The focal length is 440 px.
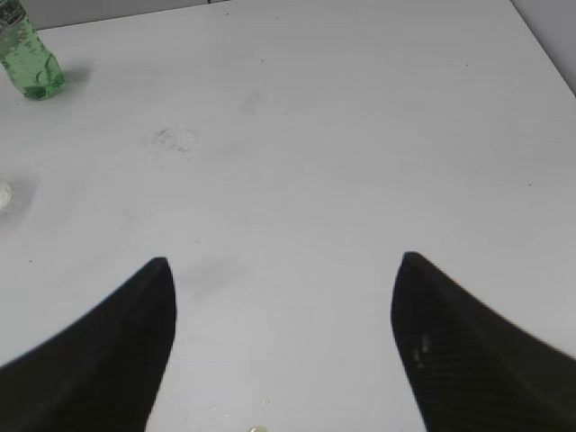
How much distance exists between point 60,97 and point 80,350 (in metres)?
0.570

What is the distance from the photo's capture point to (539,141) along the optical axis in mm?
415

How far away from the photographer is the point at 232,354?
1.097 feet

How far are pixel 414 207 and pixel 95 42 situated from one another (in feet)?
1.663

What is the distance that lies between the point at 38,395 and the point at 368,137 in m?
0.413

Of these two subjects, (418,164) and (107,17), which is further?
(107,17)

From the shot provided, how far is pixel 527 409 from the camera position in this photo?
64 millimetres

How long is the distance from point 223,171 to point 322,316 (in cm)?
18.2

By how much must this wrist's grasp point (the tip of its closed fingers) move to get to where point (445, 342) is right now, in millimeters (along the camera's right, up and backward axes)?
(33, -4, 29)

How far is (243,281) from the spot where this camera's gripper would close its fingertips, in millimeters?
255

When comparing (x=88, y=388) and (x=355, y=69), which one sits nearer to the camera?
(x=88, y=388)

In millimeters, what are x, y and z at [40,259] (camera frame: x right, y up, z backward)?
(-230, -55, -411)

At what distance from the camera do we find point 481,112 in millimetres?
447

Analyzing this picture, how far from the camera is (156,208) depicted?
1.406 feet

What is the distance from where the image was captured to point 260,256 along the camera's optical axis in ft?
1.248

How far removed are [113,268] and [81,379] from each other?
13.88 inches

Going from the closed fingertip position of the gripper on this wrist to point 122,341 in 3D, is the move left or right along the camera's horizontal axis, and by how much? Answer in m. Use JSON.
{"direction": "left", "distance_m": 0.029}

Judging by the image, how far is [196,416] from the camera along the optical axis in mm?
312

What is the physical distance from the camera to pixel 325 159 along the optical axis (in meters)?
0.437

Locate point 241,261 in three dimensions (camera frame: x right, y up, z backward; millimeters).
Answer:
(-42, -53, -380)

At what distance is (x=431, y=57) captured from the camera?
50.9 cm

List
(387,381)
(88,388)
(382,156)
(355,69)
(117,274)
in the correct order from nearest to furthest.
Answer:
(88,388)
(387,381)
(117,274)
(382,156)
(355,69)

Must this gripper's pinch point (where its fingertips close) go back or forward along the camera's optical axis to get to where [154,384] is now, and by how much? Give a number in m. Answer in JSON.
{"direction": "back", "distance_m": 0.019}

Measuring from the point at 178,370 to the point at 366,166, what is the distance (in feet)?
0.793

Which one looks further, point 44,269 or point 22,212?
point 22,212

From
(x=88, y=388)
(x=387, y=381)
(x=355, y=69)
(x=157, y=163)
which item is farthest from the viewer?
(x=355, y=69)

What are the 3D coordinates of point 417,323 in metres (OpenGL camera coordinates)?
(0.030, -0.030, -0.106)
